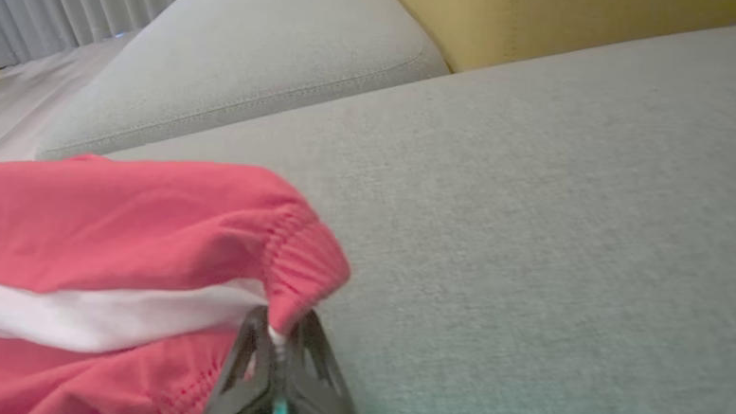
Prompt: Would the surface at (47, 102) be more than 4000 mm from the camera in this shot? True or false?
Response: false

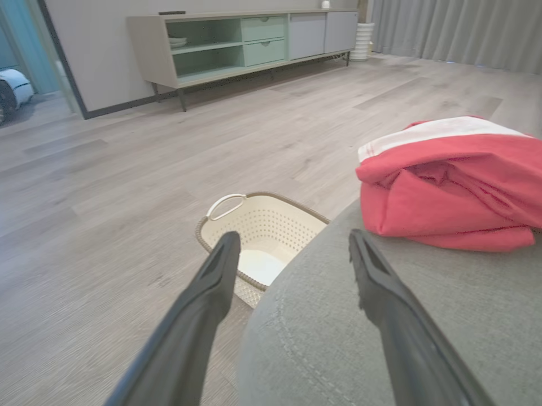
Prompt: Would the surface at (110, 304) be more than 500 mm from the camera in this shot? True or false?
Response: true

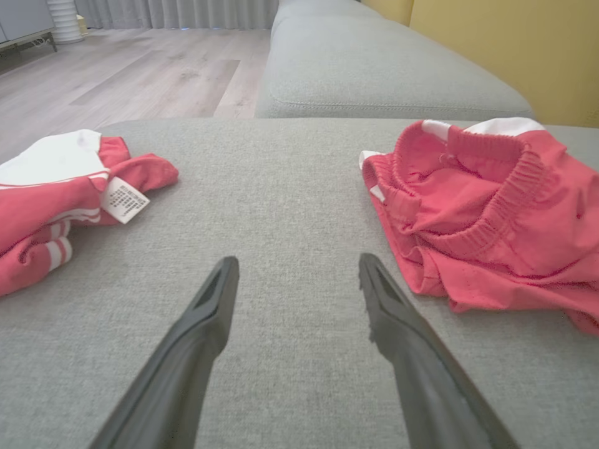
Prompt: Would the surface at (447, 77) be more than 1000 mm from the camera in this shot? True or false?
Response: false

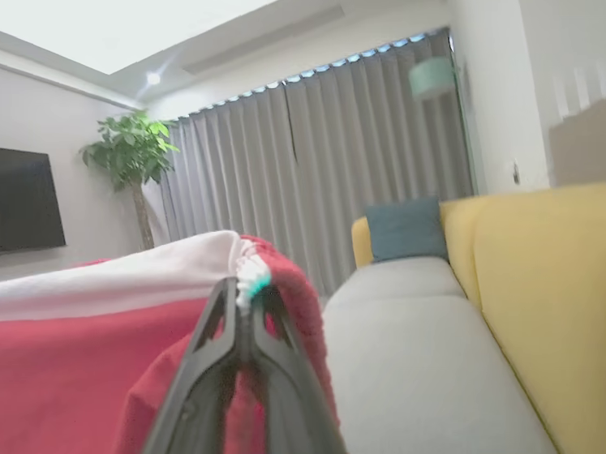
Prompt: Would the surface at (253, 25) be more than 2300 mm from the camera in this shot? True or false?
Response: true

